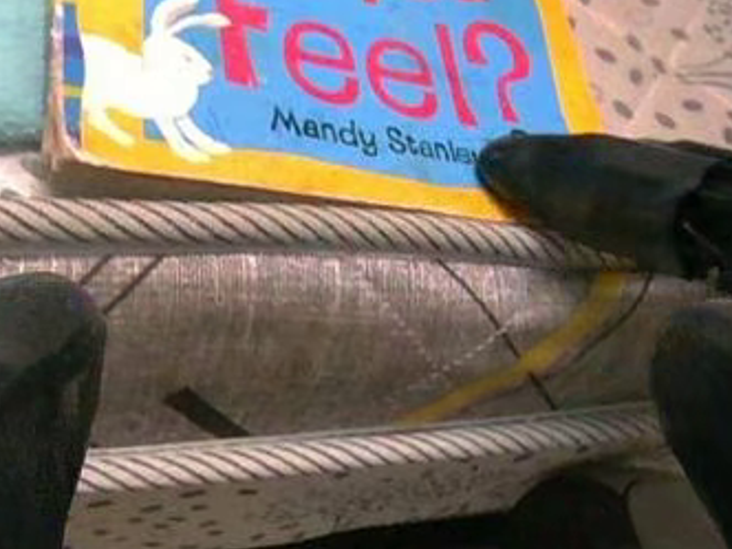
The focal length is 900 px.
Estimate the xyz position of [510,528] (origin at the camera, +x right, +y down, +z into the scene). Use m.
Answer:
(0.063, 0.110, 0.395)

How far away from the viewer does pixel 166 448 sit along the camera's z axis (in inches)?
9.14

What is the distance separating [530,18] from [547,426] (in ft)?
0.433

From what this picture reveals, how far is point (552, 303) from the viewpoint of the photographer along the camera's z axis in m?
0.251

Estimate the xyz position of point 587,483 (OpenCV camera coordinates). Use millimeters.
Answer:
(89, 84, 366)

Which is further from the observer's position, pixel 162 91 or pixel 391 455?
pixel 391 455

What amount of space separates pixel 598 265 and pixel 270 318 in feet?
0.318

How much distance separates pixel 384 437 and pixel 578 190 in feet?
0.299

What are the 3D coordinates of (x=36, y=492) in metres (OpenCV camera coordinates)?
(-0.029, 0.019, 0.078)

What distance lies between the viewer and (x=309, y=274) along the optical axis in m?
0.218

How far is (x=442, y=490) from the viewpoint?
14.05 inches

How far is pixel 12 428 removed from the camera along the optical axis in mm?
72

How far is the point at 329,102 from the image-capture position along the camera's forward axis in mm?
231

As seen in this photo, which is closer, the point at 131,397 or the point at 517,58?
the point at 131,397

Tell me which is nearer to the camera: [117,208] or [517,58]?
[117,208]

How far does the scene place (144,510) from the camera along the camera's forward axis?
278 mm

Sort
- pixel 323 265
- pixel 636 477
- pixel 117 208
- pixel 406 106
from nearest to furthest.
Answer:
pixel 117 208 < pixel 323 265 < pixel 406 106 < pixel 636 477

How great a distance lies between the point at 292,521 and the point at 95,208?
0.184 meters

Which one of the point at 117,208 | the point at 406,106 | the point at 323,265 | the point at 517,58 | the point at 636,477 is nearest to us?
the point at 117,208

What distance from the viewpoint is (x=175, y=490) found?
261 mm

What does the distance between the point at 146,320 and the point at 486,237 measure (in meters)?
0.090

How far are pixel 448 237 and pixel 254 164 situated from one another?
0.177ft

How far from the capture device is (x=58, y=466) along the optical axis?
0.084m
